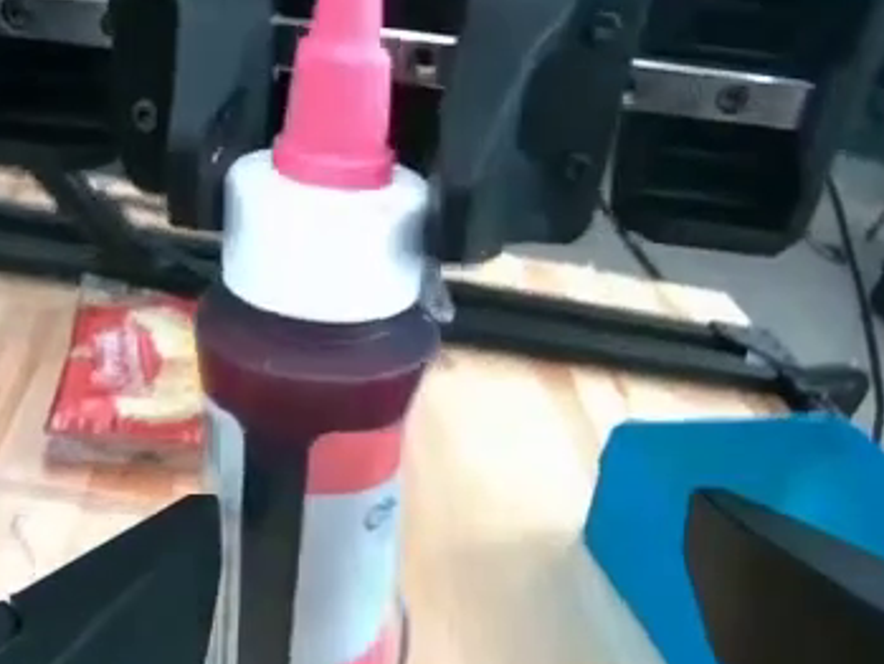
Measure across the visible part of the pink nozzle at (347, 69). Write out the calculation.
Physical span ≈ 1.1 cm
Edge pixels: (295, 69), (391, 69)
Span in the image = 391 − 295 = 96 px
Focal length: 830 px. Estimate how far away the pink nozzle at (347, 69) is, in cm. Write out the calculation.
Depth = focal length × physical span / span in the image = 830 × 1.1 / 96 = 9.5 cm
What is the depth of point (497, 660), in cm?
37.0
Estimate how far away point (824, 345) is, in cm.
294.8
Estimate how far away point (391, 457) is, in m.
0.109
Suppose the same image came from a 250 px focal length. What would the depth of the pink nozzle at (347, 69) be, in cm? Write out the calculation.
Depth = focal length × physical span / span in the image = 250 × 1.1 / 96 = 2.9 cm
